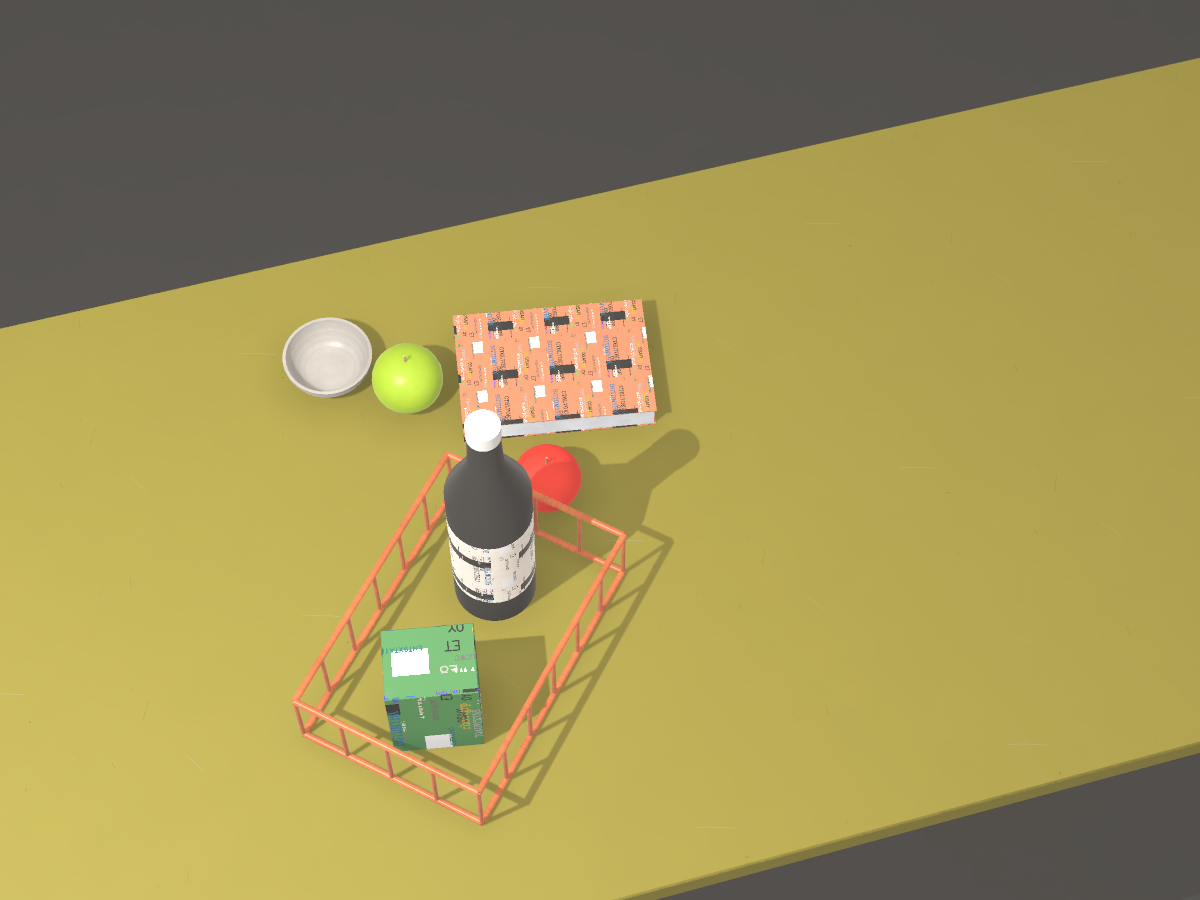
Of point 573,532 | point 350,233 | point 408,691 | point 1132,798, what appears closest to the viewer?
point 408,691

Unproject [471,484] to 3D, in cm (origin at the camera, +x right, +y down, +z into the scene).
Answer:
(-10.8, 2.9, 187.9)

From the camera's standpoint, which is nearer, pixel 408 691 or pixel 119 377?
pixel 408 691

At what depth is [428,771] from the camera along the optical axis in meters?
1.91

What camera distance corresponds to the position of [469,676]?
1911 mm

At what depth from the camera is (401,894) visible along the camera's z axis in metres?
1.94

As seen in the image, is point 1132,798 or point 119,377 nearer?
point 119,377

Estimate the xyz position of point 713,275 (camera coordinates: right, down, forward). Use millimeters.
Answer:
(114, -175, 2252)

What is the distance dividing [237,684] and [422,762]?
0.22m

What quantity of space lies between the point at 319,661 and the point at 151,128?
137.0cm

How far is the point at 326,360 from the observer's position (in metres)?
2.20

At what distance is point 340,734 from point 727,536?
41.6 centimetres

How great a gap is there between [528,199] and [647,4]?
1.243 feet

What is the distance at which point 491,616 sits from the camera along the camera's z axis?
6.760 feet

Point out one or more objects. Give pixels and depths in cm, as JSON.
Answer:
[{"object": "book", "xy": [557, 368], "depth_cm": 216.8}, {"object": "bottle", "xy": [490, 524], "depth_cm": 190.2}]

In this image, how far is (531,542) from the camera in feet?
6.51

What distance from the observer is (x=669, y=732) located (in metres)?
2.02

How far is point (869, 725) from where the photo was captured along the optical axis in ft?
6.63
